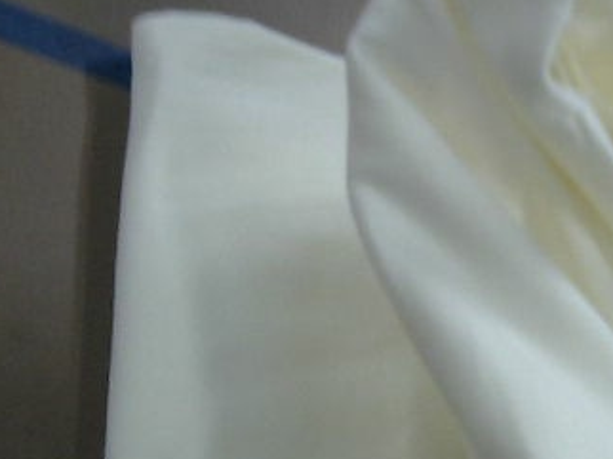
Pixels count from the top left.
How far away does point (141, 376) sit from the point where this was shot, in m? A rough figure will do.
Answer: Depth: 0.18 m.
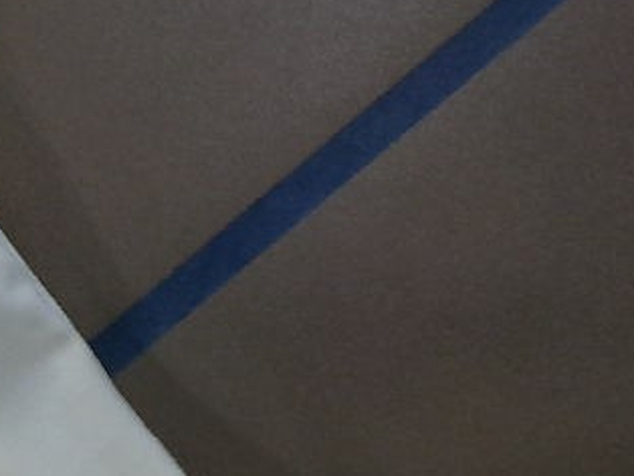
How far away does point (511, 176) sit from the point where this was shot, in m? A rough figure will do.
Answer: Depth: 0.19 m.
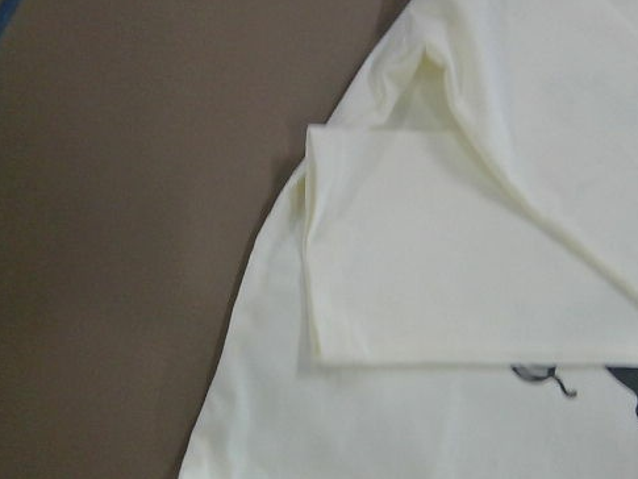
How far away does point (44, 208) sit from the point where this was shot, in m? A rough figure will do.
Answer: Depth: 0.28 m.
